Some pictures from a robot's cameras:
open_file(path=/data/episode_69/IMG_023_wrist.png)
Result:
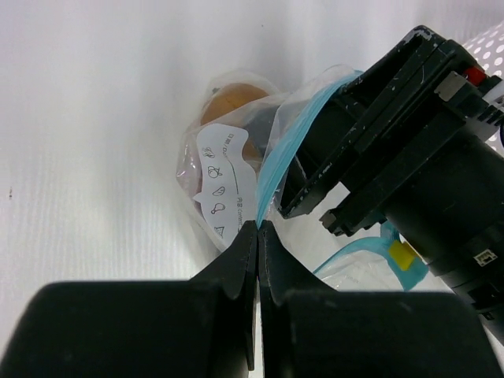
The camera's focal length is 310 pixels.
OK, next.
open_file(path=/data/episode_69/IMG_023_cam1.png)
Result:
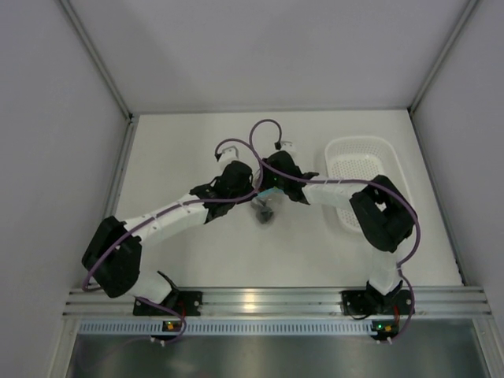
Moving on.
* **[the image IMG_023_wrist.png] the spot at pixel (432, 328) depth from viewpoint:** 3.1 centimeters
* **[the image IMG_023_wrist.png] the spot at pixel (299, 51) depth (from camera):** 27.3 centimeters
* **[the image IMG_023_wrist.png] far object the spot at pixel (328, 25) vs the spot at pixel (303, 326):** the spot at pixel (328, 25)
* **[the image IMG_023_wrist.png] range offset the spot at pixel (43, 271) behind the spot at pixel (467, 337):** 17.7 centimeters
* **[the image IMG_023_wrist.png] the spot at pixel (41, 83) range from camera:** 20.0 centimeters
